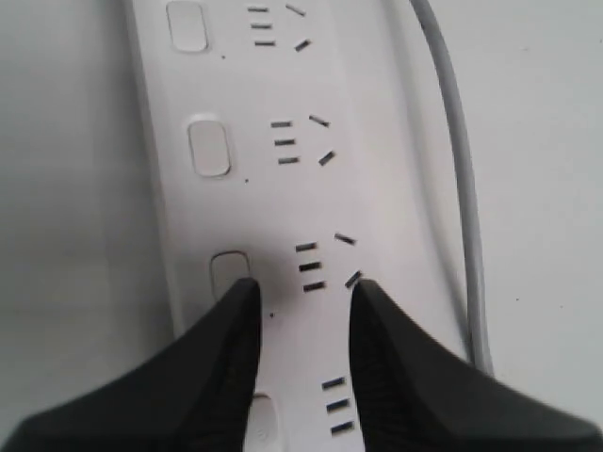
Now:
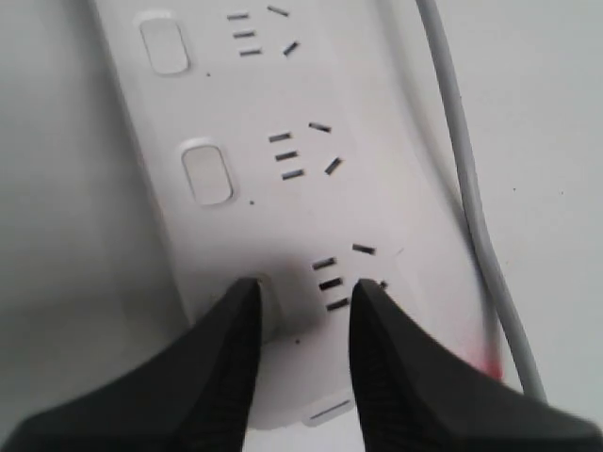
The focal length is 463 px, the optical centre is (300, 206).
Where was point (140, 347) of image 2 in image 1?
hidden
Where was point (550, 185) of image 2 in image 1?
[554, 294]
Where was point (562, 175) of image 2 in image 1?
[565, 286]
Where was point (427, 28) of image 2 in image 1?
[451, 131]
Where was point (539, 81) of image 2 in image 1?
[551, 190]
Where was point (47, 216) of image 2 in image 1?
[67, 295]
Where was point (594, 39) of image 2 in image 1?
out of view
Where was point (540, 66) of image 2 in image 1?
[553, 175]
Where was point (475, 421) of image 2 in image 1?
on the gripper
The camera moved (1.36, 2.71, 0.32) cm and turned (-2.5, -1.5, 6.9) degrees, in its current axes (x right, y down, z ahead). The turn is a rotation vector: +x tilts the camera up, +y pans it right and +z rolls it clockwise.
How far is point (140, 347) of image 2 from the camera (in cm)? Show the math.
Same point in image 1: hidden, so can't triangulate
Depth by eye ≈ 14.8 cm
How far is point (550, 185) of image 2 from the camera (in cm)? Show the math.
Same point in image 1: (554, 294)
Lens distortion: small
Without the rotation = (554, 294) rotated by (2.5, 1.5, -6.9) degrees = (576, 242)
Shift in y = 242 − 185 = 57 px
Pixels from centre = 242 − 206 = 36 px
Depth = (focal length × move down − pixels from centre × move ahead) / shift = (463 × 2.71 − 36 × 0.32) / 57 = (1254.73 − 11.52) / 57 = 1243.21 / 57 = 21.8 cm
